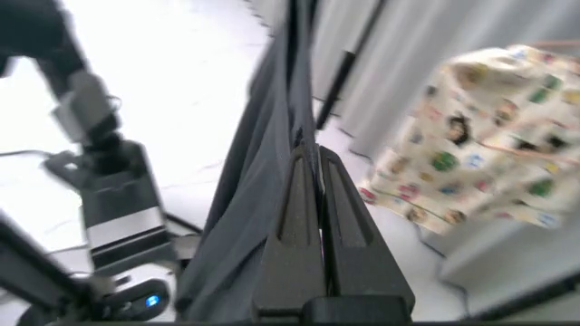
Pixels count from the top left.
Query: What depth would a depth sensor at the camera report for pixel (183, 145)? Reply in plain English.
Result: I'd estimate 1.4 m.
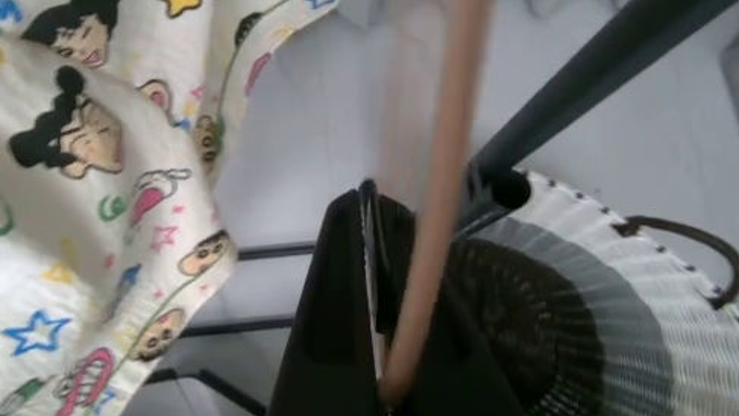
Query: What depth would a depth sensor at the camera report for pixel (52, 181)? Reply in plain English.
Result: I'd estimate 0.2 m.
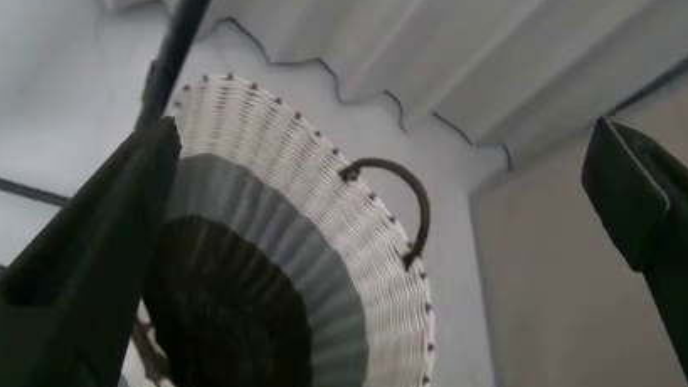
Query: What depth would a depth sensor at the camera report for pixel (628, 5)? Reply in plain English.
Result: I'd estimate 1.2 m.
